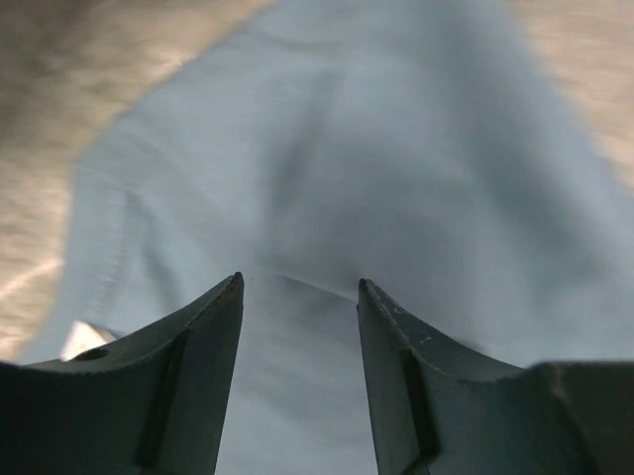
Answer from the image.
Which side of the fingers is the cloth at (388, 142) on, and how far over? right: 38 millimeters
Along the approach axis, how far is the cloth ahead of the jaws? 63 millimeters
